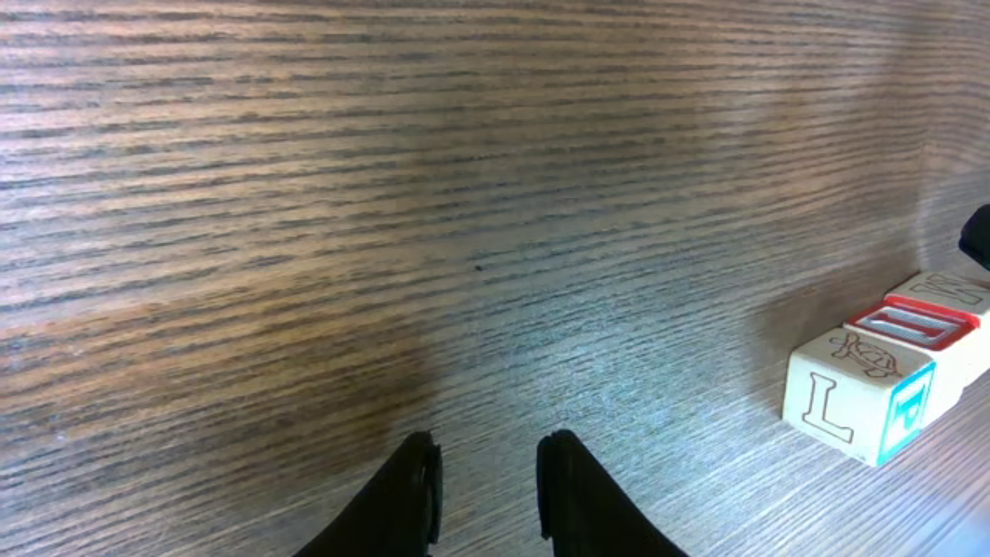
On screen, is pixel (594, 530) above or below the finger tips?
Pixel (594, 530) appears below the finger tips in the photo.
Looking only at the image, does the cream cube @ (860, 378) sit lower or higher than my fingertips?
In the image, the cream cube @ (860, 378) appears higher than the fingertips.
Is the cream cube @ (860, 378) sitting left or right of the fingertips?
Right, as far as I can tell.
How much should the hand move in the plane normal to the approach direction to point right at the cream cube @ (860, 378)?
Move 11.4 cm right and 2.3 cm down.
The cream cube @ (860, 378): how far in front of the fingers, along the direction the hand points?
Approximately 5.4 cm.
